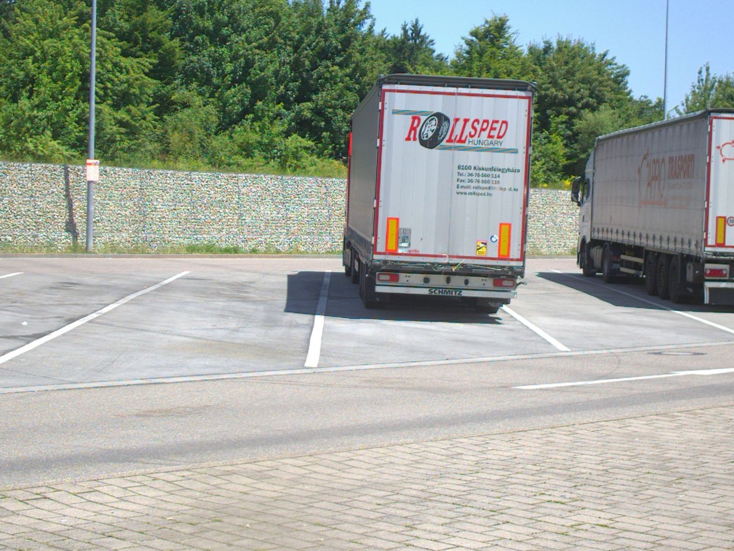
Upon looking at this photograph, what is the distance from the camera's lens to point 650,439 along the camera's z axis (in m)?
11.3

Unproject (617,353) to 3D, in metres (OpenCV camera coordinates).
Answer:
(3.46, 1.07, 22.39)

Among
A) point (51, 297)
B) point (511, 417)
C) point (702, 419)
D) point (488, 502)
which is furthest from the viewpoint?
point (51, 297)

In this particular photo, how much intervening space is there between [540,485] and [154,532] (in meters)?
2.55

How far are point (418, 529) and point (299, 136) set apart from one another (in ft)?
169

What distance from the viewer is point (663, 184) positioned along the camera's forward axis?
37.8m

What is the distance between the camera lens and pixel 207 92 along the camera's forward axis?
54.4 m

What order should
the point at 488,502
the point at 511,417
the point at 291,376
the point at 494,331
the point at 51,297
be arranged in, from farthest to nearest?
the point at 51,297, the point at 494,331, the point at 291,376, the point at 511,417, the point at 488,502

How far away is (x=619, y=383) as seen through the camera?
17.3 meters

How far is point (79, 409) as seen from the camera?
1396 centimetres

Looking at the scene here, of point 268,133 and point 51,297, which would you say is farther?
point 268,133

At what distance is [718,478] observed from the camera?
963cm

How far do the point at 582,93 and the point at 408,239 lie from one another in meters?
45.1

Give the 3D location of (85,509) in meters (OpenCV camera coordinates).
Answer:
(-1.41, 1.16, 8.11)

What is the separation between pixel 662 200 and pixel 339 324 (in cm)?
1467

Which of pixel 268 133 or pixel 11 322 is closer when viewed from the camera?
pixel 11 322

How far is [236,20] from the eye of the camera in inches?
2234

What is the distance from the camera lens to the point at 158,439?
462 inches

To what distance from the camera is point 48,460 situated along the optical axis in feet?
34.7

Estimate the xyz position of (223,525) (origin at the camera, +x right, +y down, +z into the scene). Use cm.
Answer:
(-69, 119, 777)

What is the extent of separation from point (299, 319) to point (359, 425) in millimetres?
13263

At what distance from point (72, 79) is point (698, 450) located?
140 ft

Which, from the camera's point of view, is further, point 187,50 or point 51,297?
point 187,50
